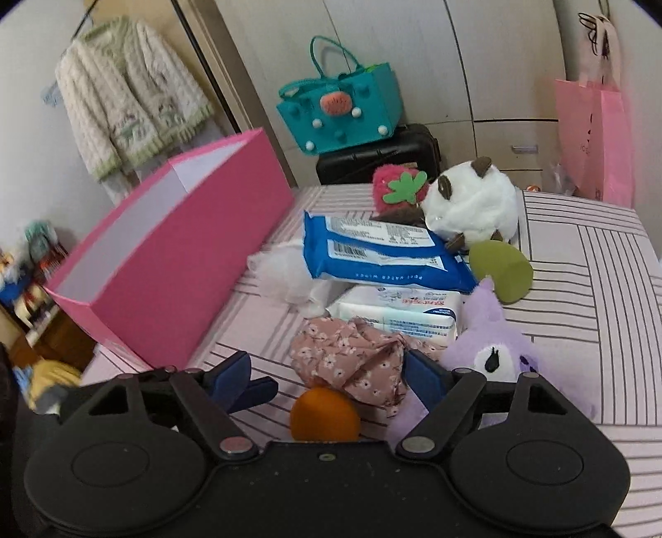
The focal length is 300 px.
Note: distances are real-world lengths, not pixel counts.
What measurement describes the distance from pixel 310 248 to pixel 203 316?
0.134 m

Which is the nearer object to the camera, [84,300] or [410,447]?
[410,447]

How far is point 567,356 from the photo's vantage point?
0.153m

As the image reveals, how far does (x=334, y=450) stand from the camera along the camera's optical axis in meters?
0.056

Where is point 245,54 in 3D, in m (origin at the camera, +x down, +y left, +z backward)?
(-0.812, 0.284, -0.821)

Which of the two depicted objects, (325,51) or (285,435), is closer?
(285,435)

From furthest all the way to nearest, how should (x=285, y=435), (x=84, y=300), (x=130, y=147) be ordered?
(x=130, y=147), (x=84, y=300), (x=285, y=435)

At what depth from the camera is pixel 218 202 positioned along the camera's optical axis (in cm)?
28.6

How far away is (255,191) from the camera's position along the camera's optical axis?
33.6 cm

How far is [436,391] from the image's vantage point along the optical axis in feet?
0.325

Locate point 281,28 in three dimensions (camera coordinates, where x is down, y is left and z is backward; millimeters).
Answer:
(-836, 145, -728)

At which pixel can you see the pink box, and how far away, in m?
[174,257], 0.243 m

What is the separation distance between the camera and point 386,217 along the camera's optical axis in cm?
27.5

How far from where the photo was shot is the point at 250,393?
0.580 feet

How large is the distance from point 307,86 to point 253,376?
782mm

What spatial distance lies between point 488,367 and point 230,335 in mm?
213

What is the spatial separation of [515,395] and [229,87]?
137.7 cm

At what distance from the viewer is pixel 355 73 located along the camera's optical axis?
75.7 centimetres
